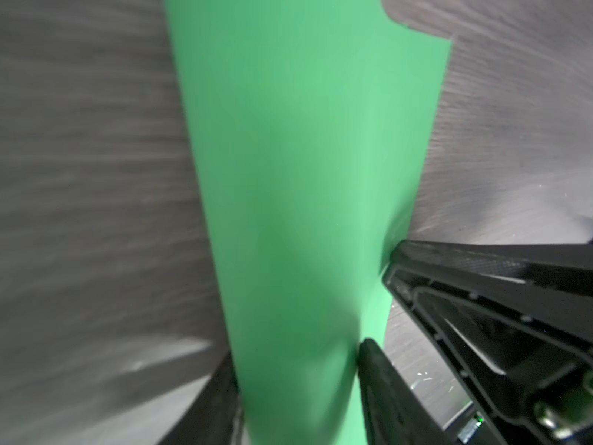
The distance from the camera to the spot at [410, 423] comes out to 60 millimeters.
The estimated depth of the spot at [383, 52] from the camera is 71 millimeters.
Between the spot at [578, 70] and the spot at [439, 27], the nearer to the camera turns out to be the spot at [439, 27].
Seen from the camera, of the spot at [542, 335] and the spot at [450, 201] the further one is the spot at [450, 201].
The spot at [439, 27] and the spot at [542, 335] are 101 millimeters apart.
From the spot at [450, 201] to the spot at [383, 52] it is 91 millimeters.
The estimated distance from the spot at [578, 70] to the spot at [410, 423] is 221 millimeters.
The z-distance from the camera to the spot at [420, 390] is 233 millimeters.
